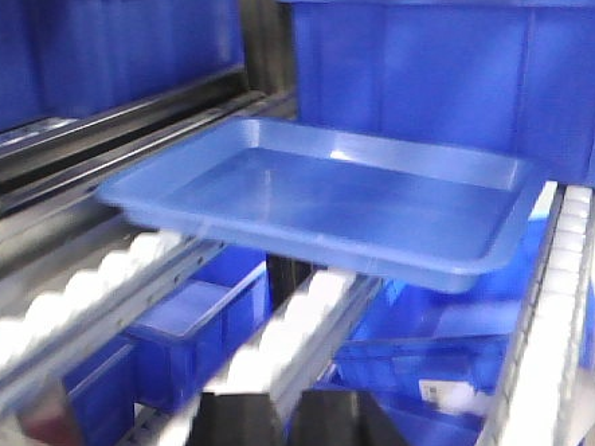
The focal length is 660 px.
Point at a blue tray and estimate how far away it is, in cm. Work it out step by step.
Pixel: (314, 196)
Edges: (139, 161), (521, 232)
Size in the image = sqrt((521 - 139)**2 + (232 - 161)**2) = 389 px
Physical size ~ 32.2 cm
Depth = focal length * physical size / size in the image = 660 * 32.2 / 389 = 54.6 cm
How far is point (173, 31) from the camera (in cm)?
77.9
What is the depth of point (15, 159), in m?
0.616
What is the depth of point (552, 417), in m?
0.331
